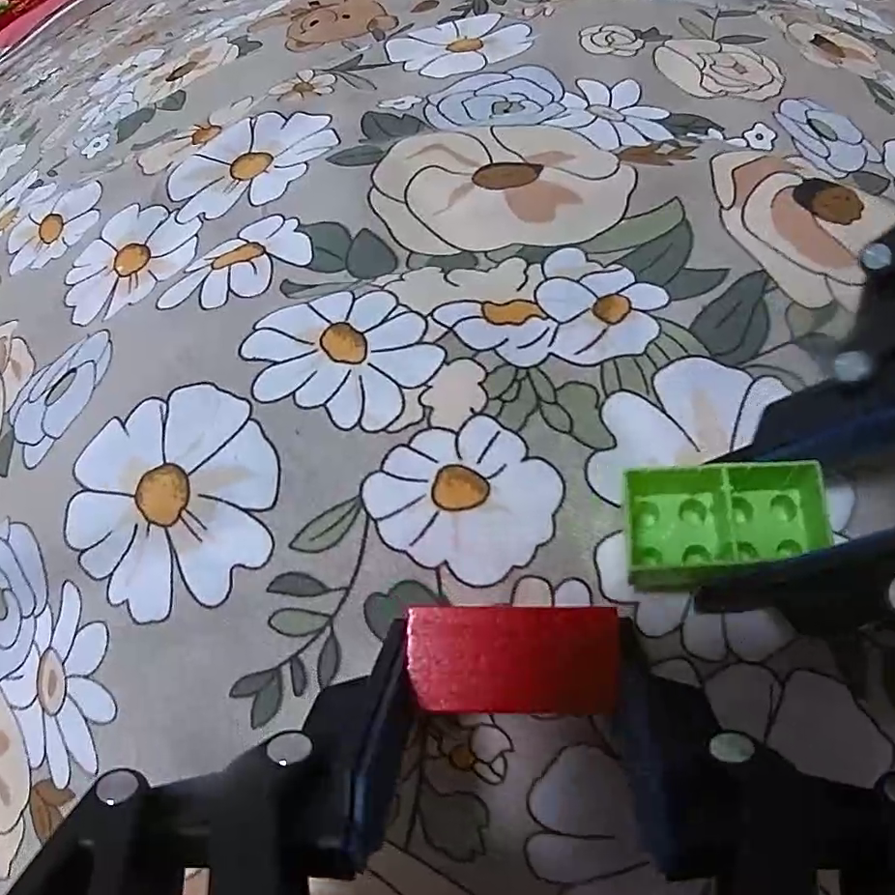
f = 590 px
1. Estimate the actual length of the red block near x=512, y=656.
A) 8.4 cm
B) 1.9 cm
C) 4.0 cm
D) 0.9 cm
C) 4.0 cm
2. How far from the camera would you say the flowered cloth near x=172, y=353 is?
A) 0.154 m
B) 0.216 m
A) 0.154 m
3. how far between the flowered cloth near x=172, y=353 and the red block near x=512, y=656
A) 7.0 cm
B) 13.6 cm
B) 13.6 cm
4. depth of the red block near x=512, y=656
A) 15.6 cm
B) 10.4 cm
B) 10.4 cm
